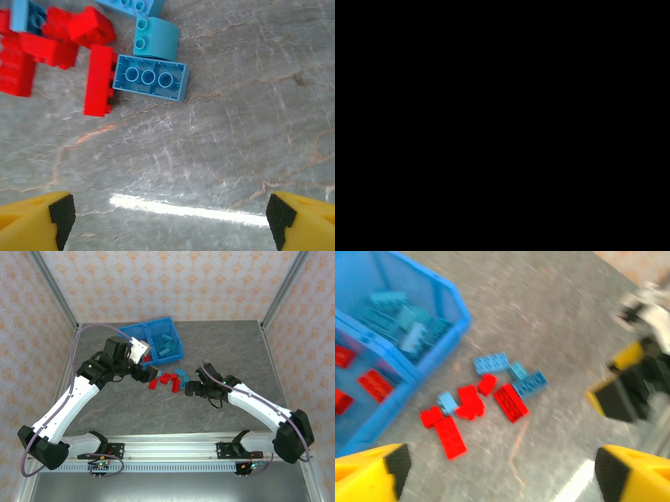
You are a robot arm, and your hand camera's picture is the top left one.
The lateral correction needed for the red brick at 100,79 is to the left.
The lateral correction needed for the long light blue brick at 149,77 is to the left.
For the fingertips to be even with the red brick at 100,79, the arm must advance 11.6 centimetres.
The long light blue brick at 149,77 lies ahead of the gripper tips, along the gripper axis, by 11.8 centimetres.
